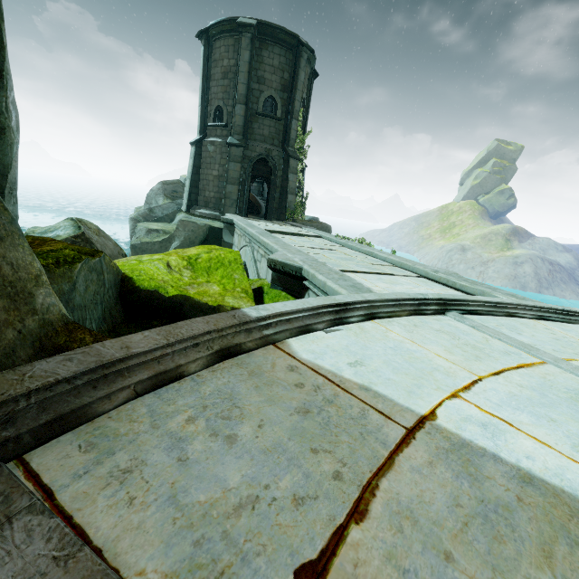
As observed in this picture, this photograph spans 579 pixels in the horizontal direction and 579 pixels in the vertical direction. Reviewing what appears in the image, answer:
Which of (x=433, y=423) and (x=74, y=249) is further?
(x=74, y=249)

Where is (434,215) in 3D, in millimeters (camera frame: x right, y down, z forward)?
(32570, -16539, 64938)

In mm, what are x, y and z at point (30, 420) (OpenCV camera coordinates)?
(-1200, 605, 1341)

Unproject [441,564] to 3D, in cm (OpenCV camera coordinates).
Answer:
(57, 103, 109)

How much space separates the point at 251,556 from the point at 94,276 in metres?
3.45

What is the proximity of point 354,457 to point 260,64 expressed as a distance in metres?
19.3

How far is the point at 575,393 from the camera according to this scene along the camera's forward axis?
251 centimetres

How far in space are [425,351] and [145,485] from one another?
2.58 m

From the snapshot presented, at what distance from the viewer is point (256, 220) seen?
16438mm

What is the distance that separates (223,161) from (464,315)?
16081mm

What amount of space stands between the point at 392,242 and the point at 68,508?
70.4 m

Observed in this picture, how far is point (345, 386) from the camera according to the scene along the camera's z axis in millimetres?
2098

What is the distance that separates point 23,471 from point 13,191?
6.06m

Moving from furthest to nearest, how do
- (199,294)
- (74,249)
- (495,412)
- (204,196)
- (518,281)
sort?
1. (518,281)
2. (204,196)
3. (199,294)
4. (74,249)
5. (495,412)

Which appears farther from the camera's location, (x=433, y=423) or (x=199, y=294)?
(x=199, y=294)

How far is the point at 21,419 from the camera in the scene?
4.35 feet

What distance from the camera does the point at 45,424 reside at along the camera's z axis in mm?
1351

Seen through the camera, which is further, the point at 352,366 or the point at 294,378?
the point at 352,366

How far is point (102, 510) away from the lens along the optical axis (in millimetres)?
1093

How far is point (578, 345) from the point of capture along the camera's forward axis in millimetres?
3756

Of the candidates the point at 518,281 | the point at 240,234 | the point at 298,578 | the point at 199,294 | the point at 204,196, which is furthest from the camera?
the point at 518,281

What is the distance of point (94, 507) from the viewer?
1101 millimetres

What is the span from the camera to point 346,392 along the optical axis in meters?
2.04
